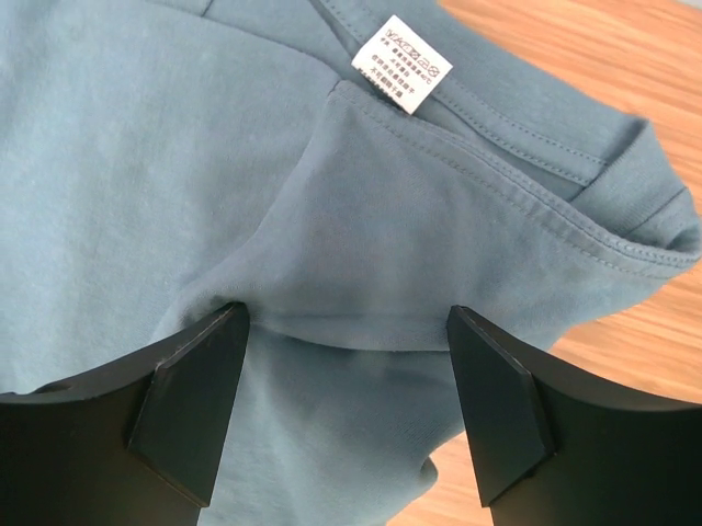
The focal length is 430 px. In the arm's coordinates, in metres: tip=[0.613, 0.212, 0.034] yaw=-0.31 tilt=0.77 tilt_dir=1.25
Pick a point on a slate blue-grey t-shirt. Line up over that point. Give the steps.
Slate blue-grey t-shirt: pixel (201, 156)
Going straight down, the gripper lands at: (344, 314)
Error right in the image ≈ -0.047 m
Error up in the image ≈ 0.053 m
Image right, in the arm's axes = (cos(yaw), sin(yaw)) = (cos(-0.31), sin(-0.31)) = (0.952, -0.305)
Image up, in the arm's axes = (-sin(yaw), cos(yaw)) = (0.305, 0.952)
Move = error right × image right + error up × image up = -0.047 × (0.952, -0.305) + 0.053 × (0.305, 0.952) = (-0.029, 0.065) m
Target = tip + move = (0.613, 0.212) + (-0.029, 0.065) = (0.584, 0.277) m
Length of the move = √((-0.029)² + 0.065²) = 0.071 m
Lined up to begin with (within 0.02 m)? 0.071 ≥ 0.02, so no
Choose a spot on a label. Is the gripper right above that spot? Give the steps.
Label: pixel (396, 59)
Going straight down, the gripper lands at: (344, 314)
Error right in the image ≈ 0.017 m
Error up in the image ≈ 0.084 m
Image right, in the arm's axes = (cos(yaw), sin(yaw)) = (cos(-0.31), sin(-0.31)) = (0.952, -0.305)
Image up, in the arm's axes = (-sin(yaw), cos(yaw)) = (0.305, 0.952)
Move = error right × image right + error up × image up = 0.017 × (0.952, -0.305) + 0.084 × (0.305, 0.952) = (0.042, 0.075) m
Target = tip + move = (0.613, 0.212) + (0.042, 0.075) = (0.655, 0.287) m
Length of the move = √(0.042² + 0.075²) = 0.086 m
Lined up (within 0.02 m)? 0.086 ≥ 0.02, so no
